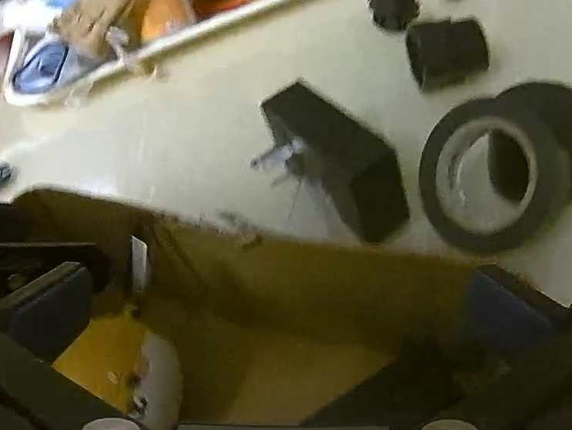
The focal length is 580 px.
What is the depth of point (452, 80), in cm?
36.4
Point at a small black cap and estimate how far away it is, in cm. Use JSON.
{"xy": [395, 5], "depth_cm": 42.1}
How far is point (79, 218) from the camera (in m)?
0.261
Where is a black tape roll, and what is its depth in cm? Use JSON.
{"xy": [514, 131], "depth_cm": 24.3}
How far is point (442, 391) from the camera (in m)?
0.196
